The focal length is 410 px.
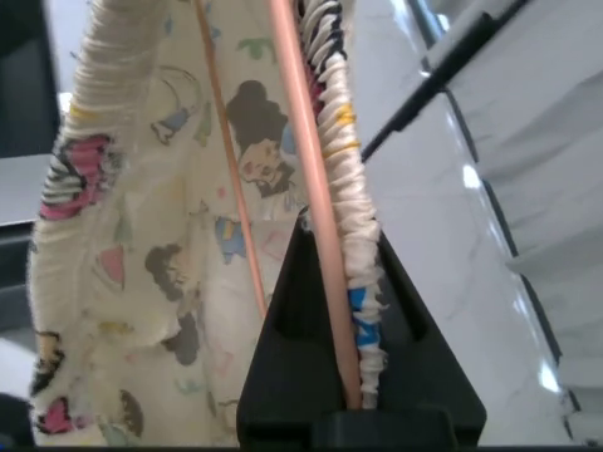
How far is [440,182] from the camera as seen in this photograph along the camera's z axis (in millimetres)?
1561

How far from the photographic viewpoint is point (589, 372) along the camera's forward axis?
129.4 cm

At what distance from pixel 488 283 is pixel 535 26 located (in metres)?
0.911

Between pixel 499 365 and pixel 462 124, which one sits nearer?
pixel 499 365

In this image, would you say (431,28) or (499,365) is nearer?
(499,365)

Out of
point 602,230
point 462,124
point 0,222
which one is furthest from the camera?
point 462,124

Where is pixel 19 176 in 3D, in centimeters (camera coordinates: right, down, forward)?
(-18.6, -3.3, 26.4)

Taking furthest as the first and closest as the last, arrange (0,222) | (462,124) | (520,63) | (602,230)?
(462,124) > (520,63) > (602,230) > (0,222)

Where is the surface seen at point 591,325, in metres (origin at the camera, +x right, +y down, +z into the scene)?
(0.957, 0.330, 1.335)

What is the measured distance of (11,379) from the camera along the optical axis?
0.235m

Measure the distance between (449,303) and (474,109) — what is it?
82.6 centimetres

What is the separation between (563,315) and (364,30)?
1357 mm

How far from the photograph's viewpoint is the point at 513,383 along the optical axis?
1318 millimetres

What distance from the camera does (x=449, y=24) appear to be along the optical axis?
1.768 m

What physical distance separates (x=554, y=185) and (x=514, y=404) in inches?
29.39

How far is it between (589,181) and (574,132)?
16.7cm

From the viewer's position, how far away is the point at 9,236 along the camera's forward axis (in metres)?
0.259

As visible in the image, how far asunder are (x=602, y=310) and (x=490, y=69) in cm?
96.2

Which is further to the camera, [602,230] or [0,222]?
[602,230]

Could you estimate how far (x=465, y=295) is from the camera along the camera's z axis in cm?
138.7

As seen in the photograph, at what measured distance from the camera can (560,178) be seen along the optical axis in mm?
1375

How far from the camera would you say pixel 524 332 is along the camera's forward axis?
142.4 centimetres

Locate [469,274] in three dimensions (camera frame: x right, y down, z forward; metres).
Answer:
(0.590, 0.170, 1.433)
